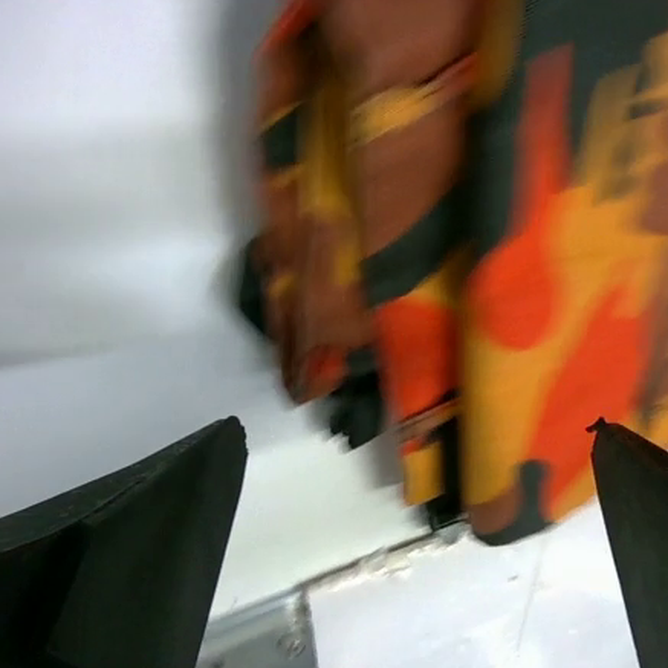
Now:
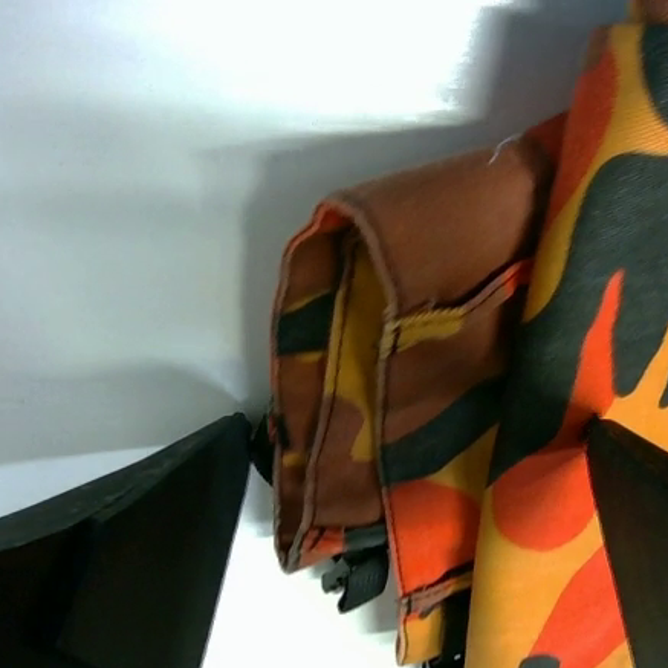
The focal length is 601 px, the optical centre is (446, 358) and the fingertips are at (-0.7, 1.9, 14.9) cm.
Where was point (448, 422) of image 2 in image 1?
[424, 226]
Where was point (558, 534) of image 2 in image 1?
[536, 331]
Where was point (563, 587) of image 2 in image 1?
[542, 389]
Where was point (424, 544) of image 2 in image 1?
[415, 366]
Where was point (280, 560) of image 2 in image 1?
[290, 393]
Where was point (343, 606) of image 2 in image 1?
[347, 446]
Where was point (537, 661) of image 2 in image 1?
[528, 466]
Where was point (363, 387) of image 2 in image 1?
[343, 198]
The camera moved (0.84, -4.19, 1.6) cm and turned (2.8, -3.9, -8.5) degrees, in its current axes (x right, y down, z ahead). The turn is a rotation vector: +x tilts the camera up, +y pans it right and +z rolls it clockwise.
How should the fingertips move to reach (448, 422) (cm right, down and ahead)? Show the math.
In image 1: (424, 226)
Lens distortion: small
With the camera's turn undone = (424, 226) rotated by (-2.8, 3.9, 8.5) degrees = (482, 258)
Disparity in y = 258 - 422 = -164 px
Pixels from centre = 258 - 358 = -100 px
Depth = (focal length * move down - pixels from centre * move ahead) / disparity = (601 * (-4.19) - (-100) * 1.6) / (-164) = (-2518.19 - (-160)) / (-164) = -2358.19 / (-164) = 14.4 cm
Right of the camera = (x - centre x) * depth / focal length = (448 - 446) * 14.4 / 601 = 0.0 cm
Down from the camera = (y - centre y) * depth / focal length = (422 - 358) * 14.4 / 601 = 1.5 cm
From the fingertips = (right, down, depth) - fingertips = (0.0, 1.5, 14.4) - (-0.7, 1.9, 14.9) = (0.7, -0.4, -0.5) cm
If I closed now, would that point be between the fingertips? yes
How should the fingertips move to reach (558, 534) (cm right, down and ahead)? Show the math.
In image 1: (536, 331)
Lens distortion: small
With the camera's turn undone = (536, 331) rotated by (-2.8, 3.9, 8.5) degrees = (579, 377)
Disparity in y = 377 - 534 = -157 px
Pixels from centre = 377 - 358 = 19 px
Depth = (focal length * move down - pixels from centre * move ahead) / disparity = (601 * (-4.19) - 19 * 1.6) / (-157) = (-2518.19 - 30.4) / (-157) = -2548.59 / (-157) = 16.2 cm
Right of the camera = (x - centre x) * depth / focal length = (558 - 446) * 16.2 / 601 = 3.0 cm
Down from the camera = (y - centre y) * depth / focal length = (534 - 358) * 16.2 / 601 = 4.7 cm
From the fingertips = (right, down, depth) - fingertips = (3.0, 4.7, 16.2) - (-0.7, 1.9, 14.9) = (3.7, 2.8, 1.3) cm
If I closed now, would that point be between the fingertips? no
